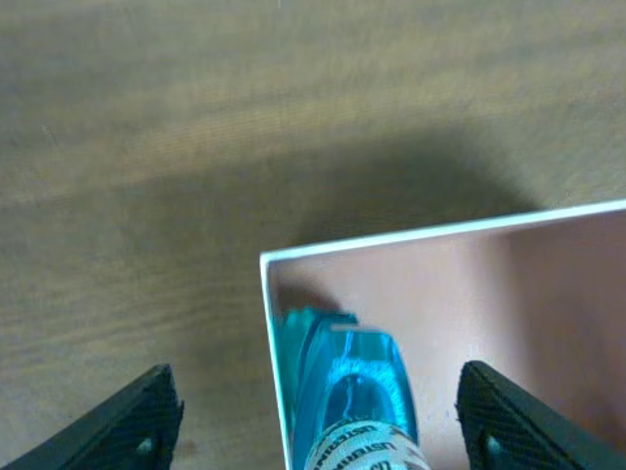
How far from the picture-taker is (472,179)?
0.906 feet

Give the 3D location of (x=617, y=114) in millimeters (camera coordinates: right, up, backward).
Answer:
(213, 84, -288)

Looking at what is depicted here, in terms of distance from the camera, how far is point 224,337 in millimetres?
258

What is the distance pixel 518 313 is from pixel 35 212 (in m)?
0.310

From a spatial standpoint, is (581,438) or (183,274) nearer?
(581,438)

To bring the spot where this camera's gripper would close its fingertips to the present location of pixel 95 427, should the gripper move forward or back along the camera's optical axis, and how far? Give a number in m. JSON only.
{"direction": "back", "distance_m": 0.029}

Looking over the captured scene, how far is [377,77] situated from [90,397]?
0.269 meters

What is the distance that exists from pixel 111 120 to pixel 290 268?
148mm

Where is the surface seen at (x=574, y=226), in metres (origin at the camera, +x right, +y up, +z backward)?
(0.154, 0.005, -0.245)

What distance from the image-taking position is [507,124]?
0.925ft

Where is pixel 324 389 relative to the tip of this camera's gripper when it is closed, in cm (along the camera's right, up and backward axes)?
(0.2, -1.3, -3.2)

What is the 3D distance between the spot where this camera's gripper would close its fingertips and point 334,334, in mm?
43

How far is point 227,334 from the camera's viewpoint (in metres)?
0.259

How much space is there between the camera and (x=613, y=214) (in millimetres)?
217

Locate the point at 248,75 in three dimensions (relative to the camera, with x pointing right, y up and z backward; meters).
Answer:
(-0.042, 0.105, -0.280)

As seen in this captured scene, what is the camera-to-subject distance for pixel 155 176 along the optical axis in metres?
0.269

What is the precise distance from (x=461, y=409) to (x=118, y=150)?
0.253 m

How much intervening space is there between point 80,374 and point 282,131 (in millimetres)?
193

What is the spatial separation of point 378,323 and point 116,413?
211 mm

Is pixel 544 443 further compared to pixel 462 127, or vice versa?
pixel 462 127

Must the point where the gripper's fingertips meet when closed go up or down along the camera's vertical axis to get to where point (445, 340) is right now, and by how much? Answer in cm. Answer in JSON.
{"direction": "down", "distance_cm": 3.2}

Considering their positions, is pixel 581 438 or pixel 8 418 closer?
pixel 581 438

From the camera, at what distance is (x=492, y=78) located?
286 millimetres

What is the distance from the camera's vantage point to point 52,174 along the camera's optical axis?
267 mm

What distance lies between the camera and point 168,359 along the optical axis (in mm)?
256
